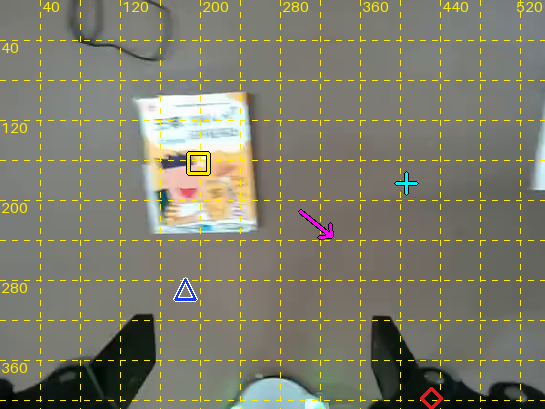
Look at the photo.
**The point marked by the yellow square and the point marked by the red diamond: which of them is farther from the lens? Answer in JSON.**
{"result": "point marked by the yellow square"}

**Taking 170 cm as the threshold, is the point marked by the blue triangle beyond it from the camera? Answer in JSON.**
{"result": false}

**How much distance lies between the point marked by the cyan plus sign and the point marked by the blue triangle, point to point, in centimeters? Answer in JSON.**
{"result_cm": 45.7}

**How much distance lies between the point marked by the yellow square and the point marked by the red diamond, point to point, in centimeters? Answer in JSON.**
{"result_cm": 58.0}

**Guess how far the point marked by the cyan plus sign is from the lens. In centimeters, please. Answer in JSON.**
{"result_cm": 64.5}

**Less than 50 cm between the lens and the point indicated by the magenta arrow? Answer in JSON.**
{"result": false}

